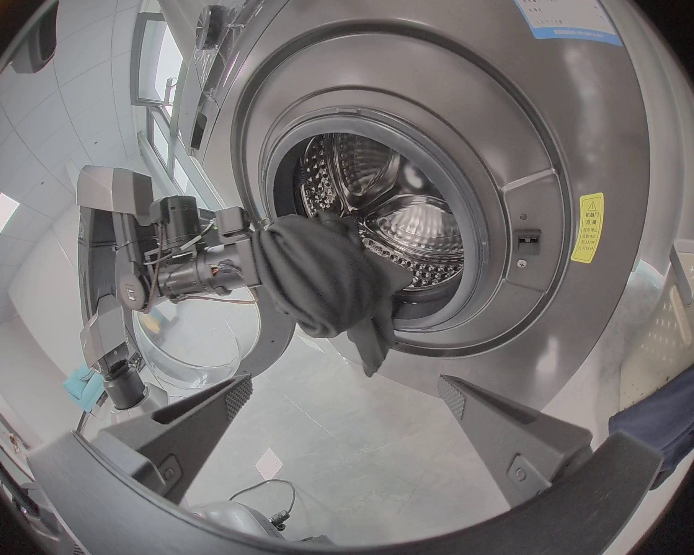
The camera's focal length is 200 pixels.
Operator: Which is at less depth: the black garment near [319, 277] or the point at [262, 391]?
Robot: black garment near [319, 277]
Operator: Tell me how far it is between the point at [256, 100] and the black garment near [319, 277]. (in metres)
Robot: 0.216
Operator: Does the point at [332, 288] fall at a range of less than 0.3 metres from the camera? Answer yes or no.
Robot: yes
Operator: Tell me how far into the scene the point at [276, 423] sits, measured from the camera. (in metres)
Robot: 0.574
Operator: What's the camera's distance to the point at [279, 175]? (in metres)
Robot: 0.244
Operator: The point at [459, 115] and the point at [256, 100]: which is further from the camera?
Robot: point at [256, 100]
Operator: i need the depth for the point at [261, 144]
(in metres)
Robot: 0.215
